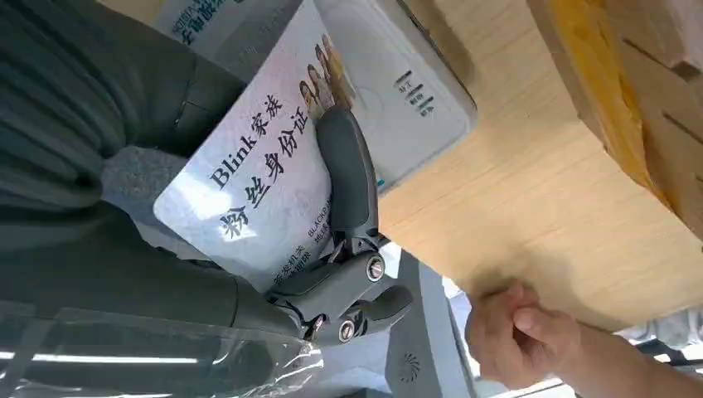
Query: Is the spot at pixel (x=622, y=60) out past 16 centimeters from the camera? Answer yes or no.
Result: no
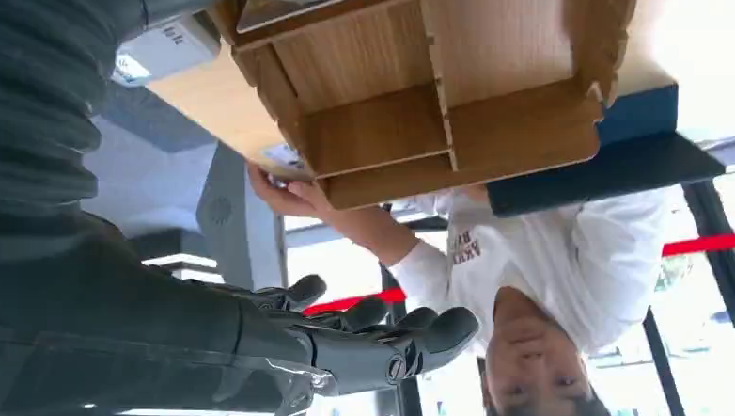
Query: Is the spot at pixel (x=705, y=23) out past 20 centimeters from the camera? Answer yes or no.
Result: yes
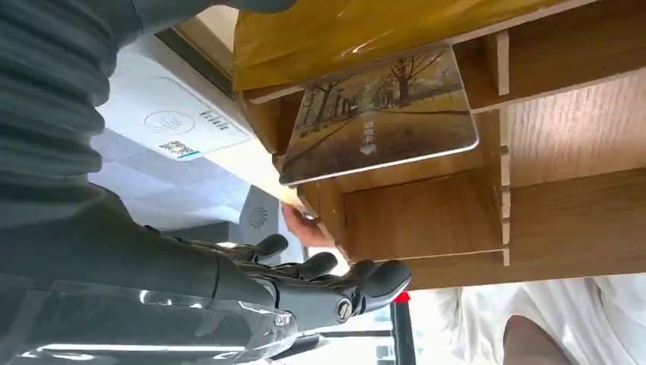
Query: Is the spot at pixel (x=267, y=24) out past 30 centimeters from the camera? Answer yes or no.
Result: no
